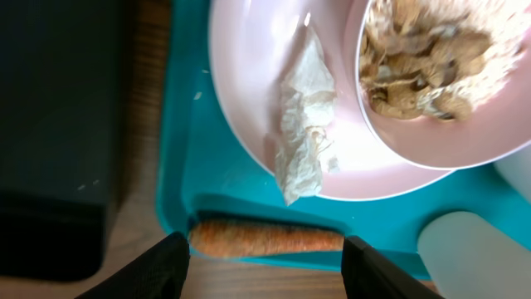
Would the teal tray at (x=214, y=182) come within reach after the fingertips travel 2 in straight toward it?
Options: No | Yes
-> No
Determine whether the white cup at (x=476, y=262) lies to the right or left of the gripper in image coordinates.
Options: right | left
-> right
Moving the teal tray at (x=214, y=182) toward the white cup at (x=476, y=262): up or down, as seen in the picture?
Options: down | up
-> down
